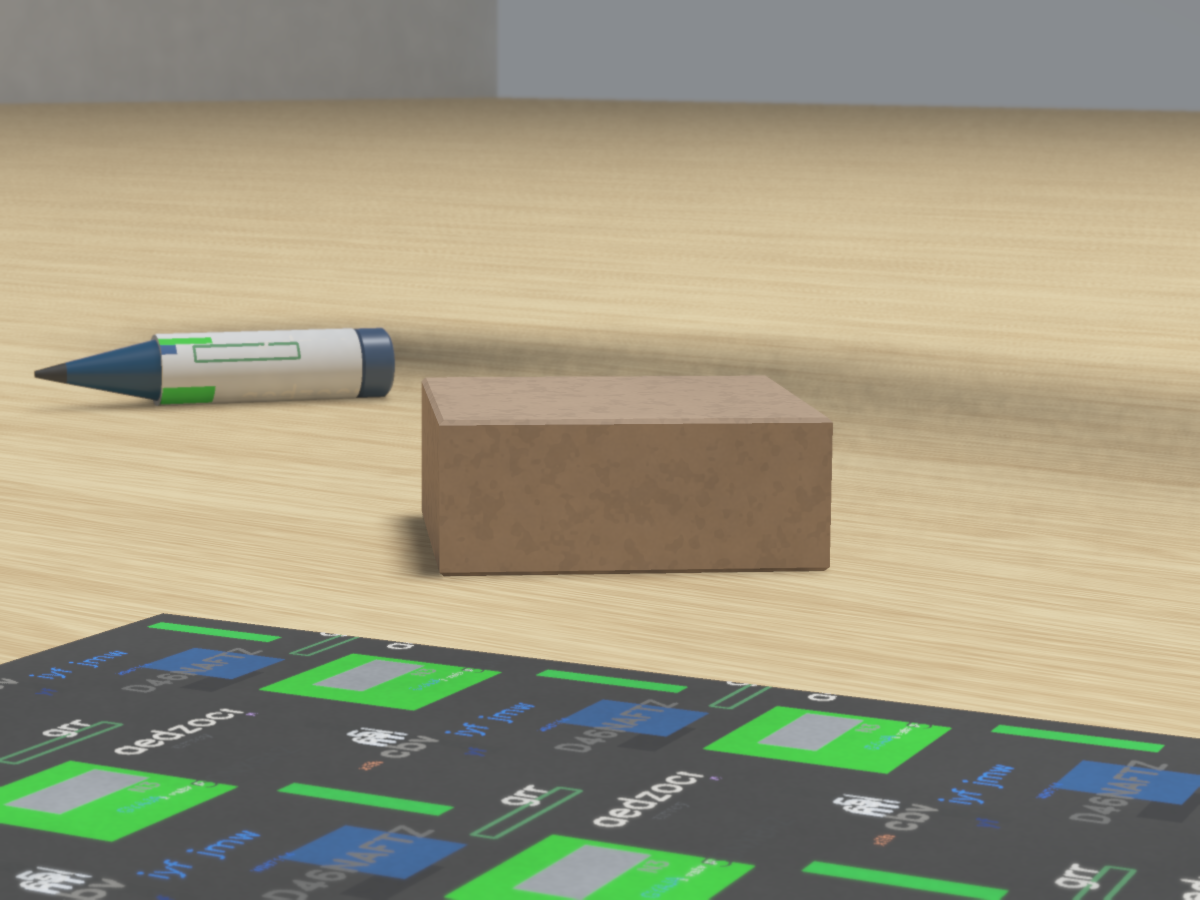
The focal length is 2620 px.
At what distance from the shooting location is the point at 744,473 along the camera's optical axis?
44.3cm

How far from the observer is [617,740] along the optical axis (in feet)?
0.971

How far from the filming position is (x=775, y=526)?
44.5cm

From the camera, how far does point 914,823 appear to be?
0.869 ft

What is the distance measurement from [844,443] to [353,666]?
28.3 centimetres

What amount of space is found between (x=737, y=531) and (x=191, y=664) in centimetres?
13.7

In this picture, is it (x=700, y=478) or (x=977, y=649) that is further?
(x=700, y=478)

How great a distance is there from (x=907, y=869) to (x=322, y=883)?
56 mm

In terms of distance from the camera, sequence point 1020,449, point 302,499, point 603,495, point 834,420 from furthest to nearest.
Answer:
point 834,420 → point 1020,449 → point 302,499 → point 603,495

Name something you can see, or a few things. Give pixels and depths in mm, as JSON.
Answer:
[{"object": "box", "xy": [624, 475], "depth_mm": 441}]

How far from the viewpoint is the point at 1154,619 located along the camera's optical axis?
16.21 inches

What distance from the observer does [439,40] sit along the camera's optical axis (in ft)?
18.265

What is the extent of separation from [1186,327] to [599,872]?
0.656m

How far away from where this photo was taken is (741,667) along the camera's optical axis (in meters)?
0.377

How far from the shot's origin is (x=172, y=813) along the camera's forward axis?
0.266 metres

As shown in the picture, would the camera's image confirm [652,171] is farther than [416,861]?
Yes

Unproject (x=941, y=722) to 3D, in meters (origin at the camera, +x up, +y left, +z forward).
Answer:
(-0.032, -0.040, 0.305)

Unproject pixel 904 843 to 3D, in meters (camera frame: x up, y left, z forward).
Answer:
(-0.039, -0.030, 0.258)
